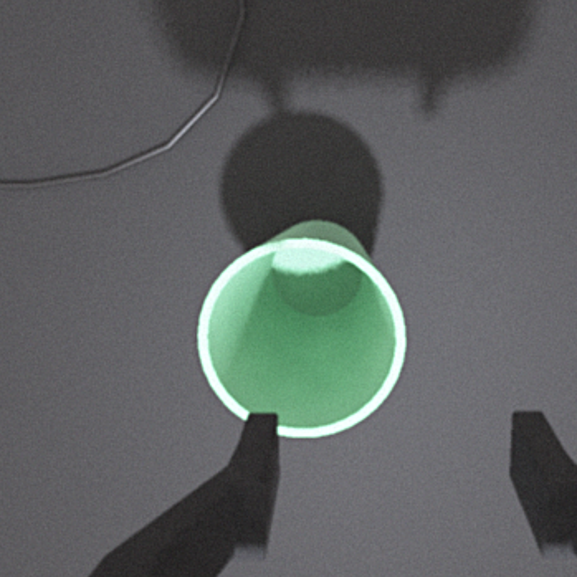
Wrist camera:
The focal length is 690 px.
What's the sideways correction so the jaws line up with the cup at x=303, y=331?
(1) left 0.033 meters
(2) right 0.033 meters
(1)
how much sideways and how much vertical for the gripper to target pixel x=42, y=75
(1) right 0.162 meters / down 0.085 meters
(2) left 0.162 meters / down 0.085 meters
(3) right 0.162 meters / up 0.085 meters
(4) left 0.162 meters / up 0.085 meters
(4)
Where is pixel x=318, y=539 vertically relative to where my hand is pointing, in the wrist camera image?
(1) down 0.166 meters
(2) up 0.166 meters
(1)
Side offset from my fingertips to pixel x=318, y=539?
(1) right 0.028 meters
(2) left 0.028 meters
(2)
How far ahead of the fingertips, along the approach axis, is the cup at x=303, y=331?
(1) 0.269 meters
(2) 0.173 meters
(2)
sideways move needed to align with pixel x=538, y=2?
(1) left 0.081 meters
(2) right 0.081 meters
(2)
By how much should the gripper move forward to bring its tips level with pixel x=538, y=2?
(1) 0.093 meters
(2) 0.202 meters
(2)
